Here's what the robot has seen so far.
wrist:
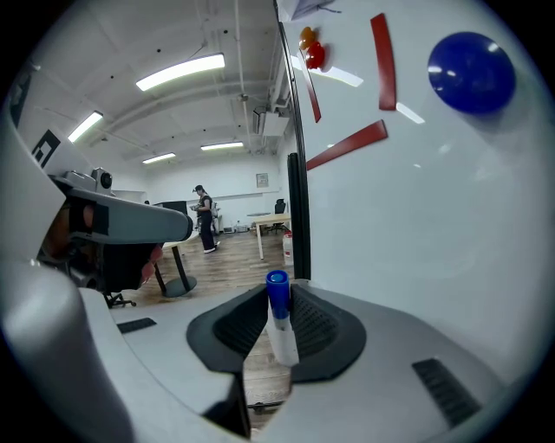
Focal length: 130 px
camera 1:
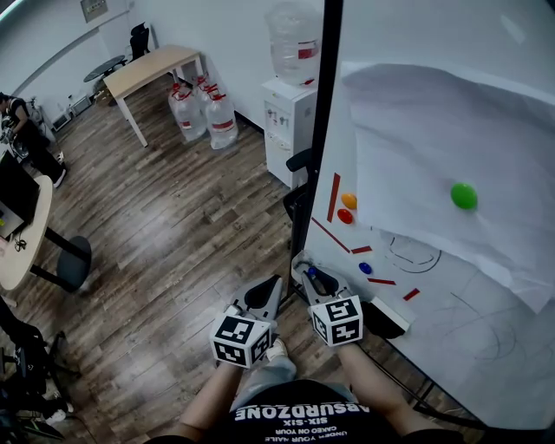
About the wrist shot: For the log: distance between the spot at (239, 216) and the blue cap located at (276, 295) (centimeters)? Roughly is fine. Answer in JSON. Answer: {"answer_cm": 483}
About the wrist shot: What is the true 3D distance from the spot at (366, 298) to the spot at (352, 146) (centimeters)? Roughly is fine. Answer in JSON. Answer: {"answer_cm": 10}
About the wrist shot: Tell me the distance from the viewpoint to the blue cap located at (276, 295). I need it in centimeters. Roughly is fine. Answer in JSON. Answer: {"answer_cm": 9}
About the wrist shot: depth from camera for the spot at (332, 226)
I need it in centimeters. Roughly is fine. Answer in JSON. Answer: {"answer_cm": 11}
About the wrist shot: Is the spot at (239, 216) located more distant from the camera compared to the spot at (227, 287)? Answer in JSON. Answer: {"answer": true}
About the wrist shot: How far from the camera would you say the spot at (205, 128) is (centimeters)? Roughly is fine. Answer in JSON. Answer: {"answer_cm": 285}
